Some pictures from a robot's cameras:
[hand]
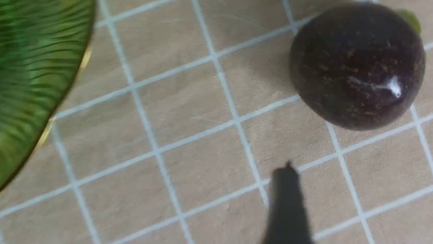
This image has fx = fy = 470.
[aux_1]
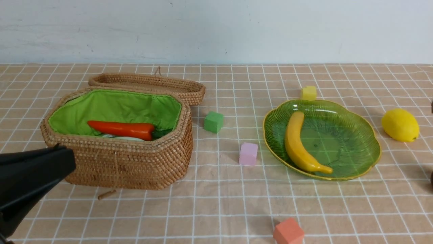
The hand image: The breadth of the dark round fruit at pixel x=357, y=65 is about 6.6cm.
